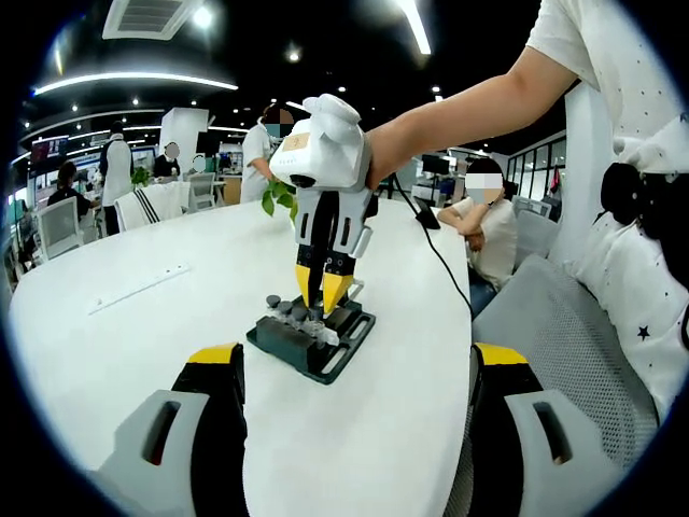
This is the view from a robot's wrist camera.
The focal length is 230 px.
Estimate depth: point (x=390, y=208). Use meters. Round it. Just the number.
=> 1.46
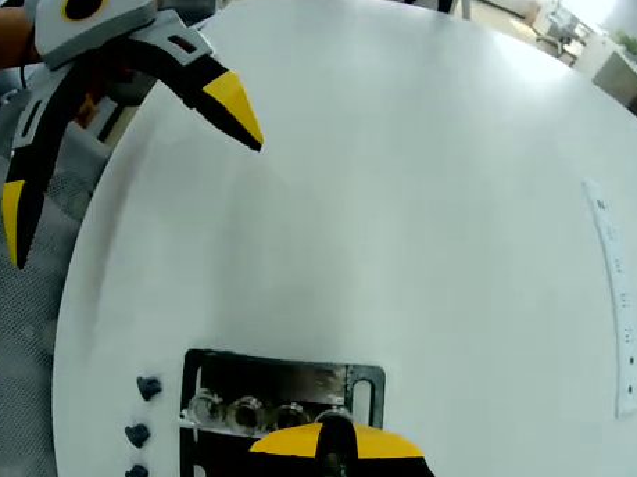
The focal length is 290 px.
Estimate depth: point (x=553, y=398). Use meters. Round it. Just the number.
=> 0.16
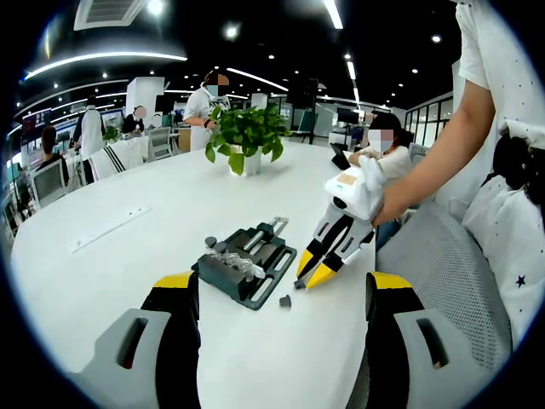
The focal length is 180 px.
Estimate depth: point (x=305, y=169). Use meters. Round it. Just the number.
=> 0.91
